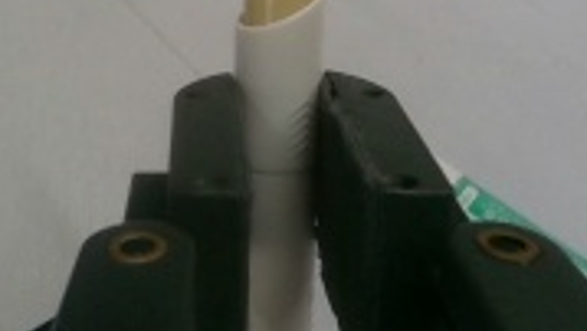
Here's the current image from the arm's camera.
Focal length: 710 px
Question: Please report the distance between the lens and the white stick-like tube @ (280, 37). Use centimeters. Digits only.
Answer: 9.1

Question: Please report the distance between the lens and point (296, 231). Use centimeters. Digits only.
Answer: 10.0

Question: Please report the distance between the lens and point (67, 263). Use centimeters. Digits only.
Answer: 19.7

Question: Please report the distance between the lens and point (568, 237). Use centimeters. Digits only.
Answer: 21.8

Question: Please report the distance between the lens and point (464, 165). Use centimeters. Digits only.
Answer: 22.4

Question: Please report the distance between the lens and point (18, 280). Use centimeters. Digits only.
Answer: 19.4

